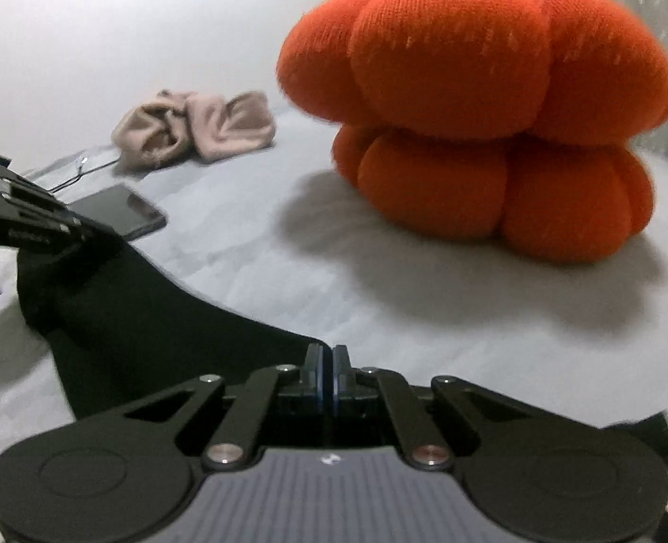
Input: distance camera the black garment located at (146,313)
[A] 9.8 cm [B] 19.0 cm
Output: B
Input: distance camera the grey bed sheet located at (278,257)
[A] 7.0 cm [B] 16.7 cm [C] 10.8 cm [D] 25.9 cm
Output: D
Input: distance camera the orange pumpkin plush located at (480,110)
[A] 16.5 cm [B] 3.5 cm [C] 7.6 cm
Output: A
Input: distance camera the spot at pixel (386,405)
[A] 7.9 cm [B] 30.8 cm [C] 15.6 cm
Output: A
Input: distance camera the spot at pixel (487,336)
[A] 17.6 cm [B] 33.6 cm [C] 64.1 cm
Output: A
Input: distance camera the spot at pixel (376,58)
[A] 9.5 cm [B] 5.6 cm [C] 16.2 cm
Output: C
